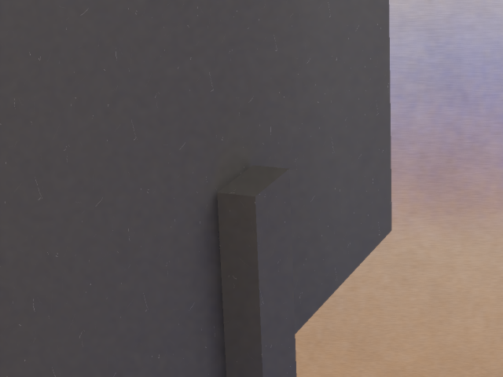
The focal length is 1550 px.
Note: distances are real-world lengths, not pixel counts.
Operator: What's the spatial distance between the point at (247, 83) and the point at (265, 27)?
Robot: Straight line: 0.042 meters.
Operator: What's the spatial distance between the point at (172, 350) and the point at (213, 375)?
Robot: Straight line: 0.066 meters.
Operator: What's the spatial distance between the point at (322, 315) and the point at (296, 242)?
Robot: Straight line: 0.627 meters.
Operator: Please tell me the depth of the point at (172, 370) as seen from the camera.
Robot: The depth is 0.902 meters.
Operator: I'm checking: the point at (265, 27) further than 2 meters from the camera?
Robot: no
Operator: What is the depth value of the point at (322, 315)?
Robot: Looks like 1.688 meters.
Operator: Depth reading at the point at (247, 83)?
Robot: I'd estimate 0.966 meters.
